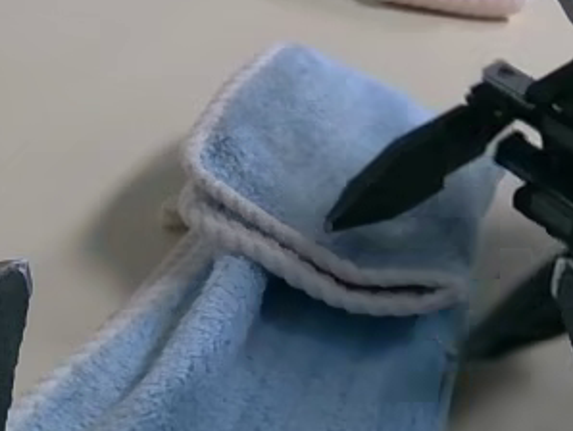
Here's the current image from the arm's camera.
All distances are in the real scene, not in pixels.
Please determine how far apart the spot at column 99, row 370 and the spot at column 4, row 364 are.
about 12.3 cm

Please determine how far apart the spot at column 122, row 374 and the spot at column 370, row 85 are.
about 18.7 cm

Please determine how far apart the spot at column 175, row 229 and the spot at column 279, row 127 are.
about 5.7 cm

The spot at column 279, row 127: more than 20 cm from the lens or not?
yes

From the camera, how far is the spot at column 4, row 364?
about 8.9 cm

